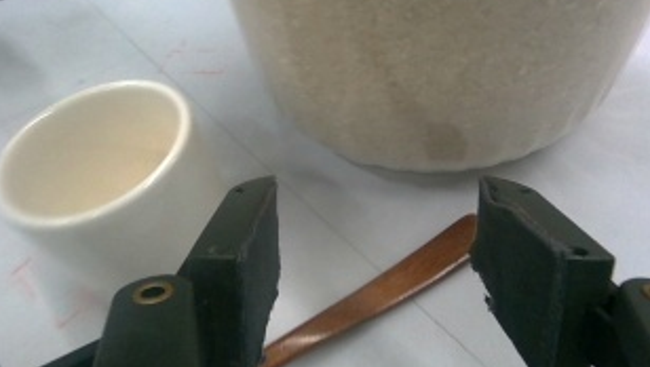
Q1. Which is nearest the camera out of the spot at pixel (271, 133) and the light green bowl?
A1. I can't tell, because I don't see any light green bowl.

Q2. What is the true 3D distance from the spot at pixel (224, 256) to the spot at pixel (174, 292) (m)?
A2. 0.009m.

